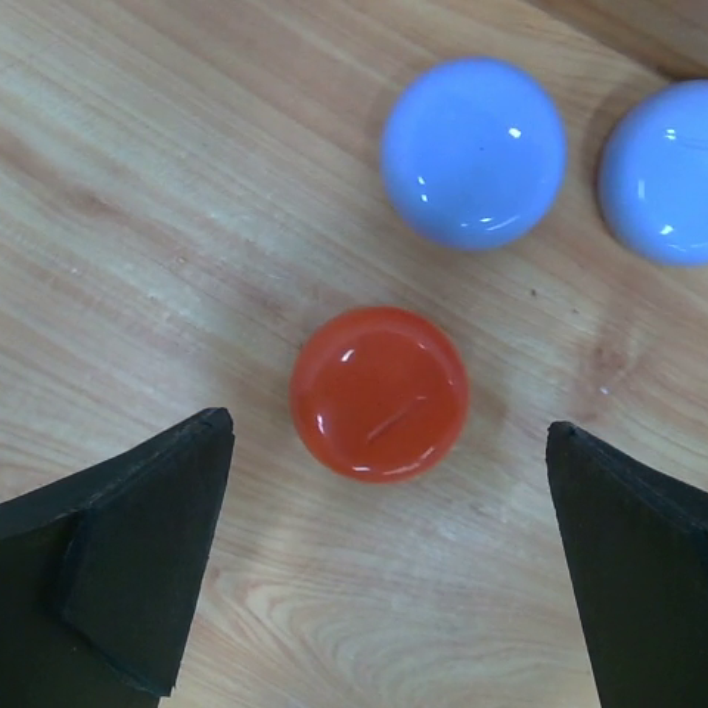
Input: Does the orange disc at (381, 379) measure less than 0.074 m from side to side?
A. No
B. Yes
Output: B
